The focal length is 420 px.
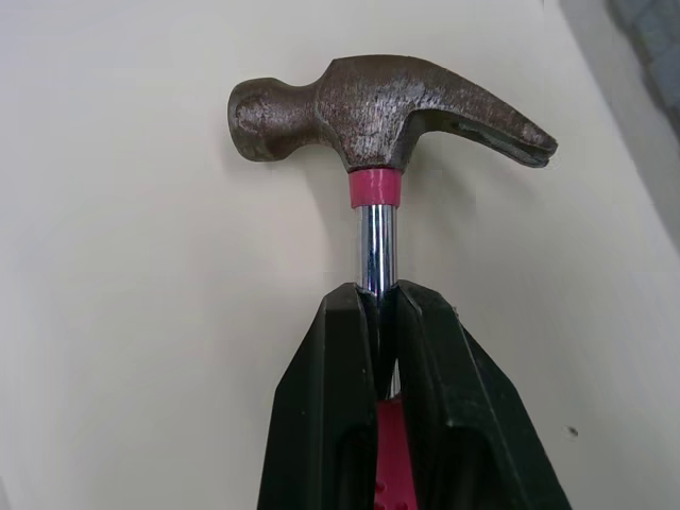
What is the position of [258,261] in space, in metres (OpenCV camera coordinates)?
(-0.023, 0.001, 0.114)

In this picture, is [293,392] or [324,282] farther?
[324,282]

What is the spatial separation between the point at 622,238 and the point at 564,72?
47 millimetres

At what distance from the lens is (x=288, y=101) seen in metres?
0.099

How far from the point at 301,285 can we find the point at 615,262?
82 mm

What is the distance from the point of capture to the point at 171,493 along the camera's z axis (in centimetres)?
10.9

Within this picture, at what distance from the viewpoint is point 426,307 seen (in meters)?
0.081

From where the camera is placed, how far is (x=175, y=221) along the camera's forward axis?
0.117 metres

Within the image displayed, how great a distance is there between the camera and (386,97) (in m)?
0.092

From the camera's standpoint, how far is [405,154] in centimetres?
9.8

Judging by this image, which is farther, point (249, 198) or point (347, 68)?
point (249, 198)

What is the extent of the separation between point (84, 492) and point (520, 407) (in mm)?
116

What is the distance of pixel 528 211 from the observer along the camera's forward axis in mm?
111

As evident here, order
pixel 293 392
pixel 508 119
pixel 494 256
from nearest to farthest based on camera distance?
pixel 293 392, pixel 508 119, pixel 494 256

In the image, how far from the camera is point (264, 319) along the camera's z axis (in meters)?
0.112

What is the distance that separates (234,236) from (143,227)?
27 mm

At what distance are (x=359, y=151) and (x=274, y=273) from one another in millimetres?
40

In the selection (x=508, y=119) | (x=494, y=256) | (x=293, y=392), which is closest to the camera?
(x=293, y=392)

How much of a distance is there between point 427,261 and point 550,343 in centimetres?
3.7

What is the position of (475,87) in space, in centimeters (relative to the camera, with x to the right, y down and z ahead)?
(2.9, -3.7, 9.1)

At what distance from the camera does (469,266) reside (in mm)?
111

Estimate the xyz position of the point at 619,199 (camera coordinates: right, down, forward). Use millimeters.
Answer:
(73, -15, 109)

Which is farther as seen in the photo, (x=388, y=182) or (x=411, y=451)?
(x=388, y=182)
